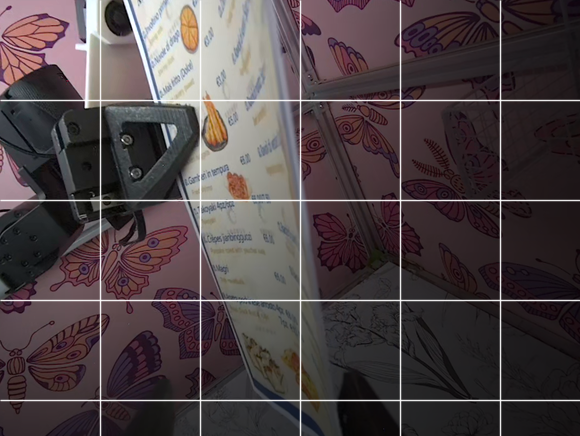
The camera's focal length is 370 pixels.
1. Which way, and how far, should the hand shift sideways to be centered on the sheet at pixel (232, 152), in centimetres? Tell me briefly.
Estimate: 1.4cm left.
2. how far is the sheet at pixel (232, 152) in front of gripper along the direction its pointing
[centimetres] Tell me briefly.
About 10.4cm.
